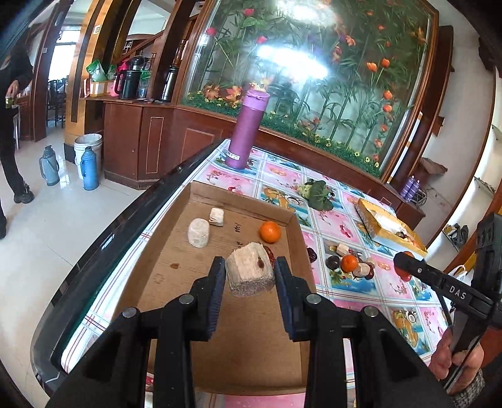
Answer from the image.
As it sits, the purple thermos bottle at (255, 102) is 21.0 cm tall.
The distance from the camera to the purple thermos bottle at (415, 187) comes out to 120.9 cm.
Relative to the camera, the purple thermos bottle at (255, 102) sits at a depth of 42.7 cm.
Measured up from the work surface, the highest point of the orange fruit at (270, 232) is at 3.4 cm.
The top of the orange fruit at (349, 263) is 2.9 cm above the work surface.
